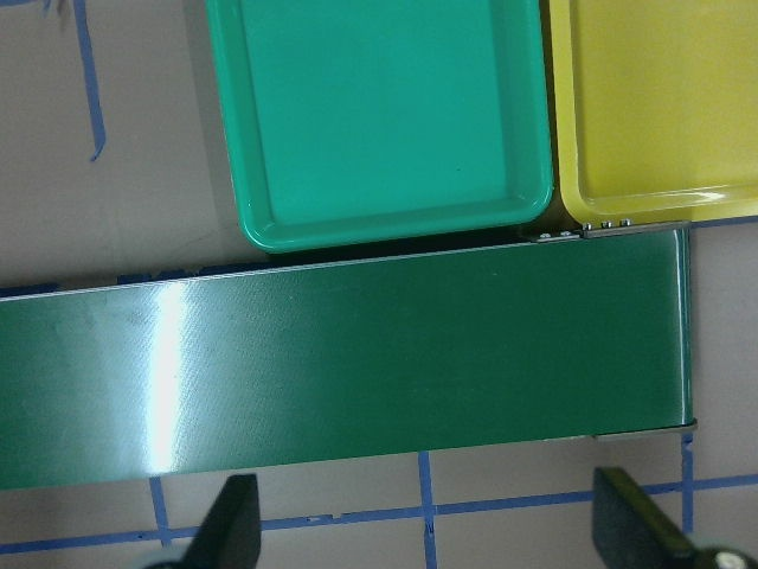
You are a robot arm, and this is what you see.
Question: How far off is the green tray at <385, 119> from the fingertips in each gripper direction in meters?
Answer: left by 0.010 / up by 0.160 / forward by 0.312

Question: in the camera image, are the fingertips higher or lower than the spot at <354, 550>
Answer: higher

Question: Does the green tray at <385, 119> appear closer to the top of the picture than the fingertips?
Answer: yes

